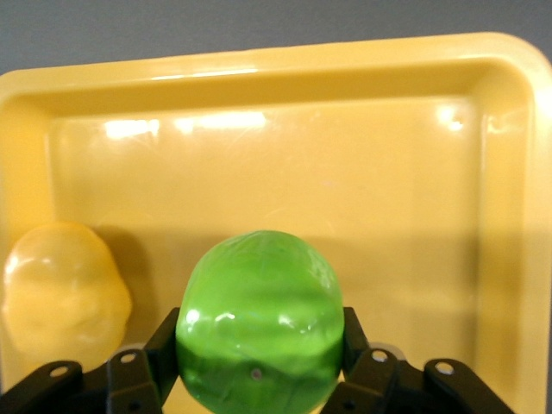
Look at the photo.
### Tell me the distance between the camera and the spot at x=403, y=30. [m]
0.194 m.

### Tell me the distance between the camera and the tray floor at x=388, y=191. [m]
0.202 m.

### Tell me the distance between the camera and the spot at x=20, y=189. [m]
0.214 m.

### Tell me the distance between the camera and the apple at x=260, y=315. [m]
0.129 m.

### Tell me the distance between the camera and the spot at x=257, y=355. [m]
0.125 m.

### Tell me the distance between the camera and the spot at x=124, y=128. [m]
0.221 m.

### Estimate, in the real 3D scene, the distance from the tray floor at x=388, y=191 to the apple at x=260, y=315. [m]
0.116 m.

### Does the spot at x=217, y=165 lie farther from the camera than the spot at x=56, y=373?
Yep.

